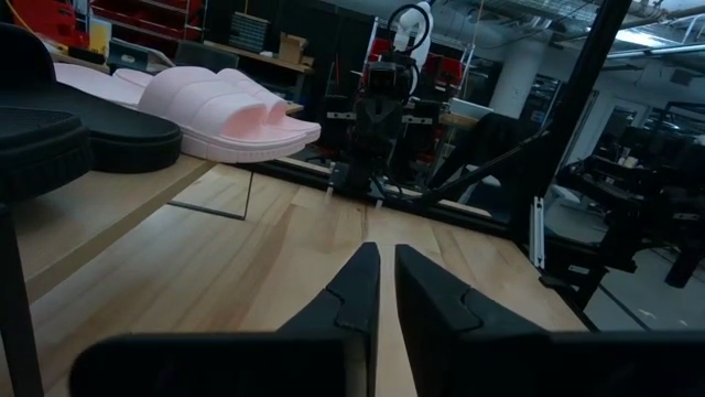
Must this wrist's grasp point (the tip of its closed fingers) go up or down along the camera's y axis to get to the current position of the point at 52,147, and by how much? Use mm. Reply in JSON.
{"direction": "up", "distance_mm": 42}

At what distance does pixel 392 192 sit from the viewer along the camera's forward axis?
0.798 metres

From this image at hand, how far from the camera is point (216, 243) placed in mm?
470

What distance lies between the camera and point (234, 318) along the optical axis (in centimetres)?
35.2

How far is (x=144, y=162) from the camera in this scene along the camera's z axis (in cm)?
24.6

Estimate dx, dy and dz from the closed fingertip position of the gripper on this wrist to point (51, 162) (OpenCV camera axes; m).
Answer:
(-0.140, -0.036, 0.042)

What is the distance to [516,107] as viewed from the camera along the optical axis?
506.3cm

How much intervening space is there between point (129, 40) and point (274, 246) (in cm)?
520.5

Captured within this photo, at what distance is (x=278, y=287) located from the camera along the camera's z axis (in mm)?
417

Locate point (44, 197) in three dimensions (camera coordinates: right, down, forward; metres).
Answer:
(-0.165, -0.002, 0.188)

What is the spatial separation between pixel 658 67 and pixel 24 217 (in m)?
6.569

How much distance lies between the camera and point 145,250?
0.416 m

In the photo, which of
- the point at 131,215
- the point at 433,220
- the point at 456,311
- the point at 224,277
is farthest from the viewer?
the point at 433,220

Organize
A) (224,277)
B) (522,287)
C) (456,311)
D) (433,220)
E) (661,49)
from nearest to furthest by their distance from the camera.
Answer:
(456,311) < (224,277) < (522,287) < (433,220) < (661,49)

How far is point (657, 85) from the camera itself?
484.8cm

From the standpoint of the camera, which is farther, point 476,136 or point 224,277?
point 476,136

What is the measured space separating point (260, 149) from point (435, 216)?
54.1 centimetres

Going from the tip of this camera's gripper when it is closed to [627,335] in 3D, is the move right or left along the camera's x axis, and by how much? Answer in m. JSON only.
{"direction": "right", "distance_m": 0.017}

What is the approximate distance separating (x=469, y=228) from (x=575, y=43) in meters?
5.529

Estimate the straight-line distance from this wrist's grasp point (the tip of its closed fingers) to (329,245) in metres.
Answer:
0.444

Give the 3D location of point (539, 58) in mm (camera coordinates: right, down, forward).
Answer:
(2592, -2006, 4977)

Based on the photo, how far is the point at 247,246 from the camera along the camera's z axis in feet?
1.585

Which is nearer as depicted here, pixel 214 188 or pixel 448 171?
pixel 214 188

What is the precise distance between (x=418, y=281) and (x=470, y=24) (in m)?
5.607

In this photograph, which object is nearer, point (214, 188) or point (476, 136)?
point (214, 188)

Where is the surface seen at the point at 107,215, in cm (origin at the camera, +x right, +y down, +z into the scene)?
(-13.4, 0.7, 19.1)

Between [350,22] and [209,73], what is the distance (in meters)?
5.067
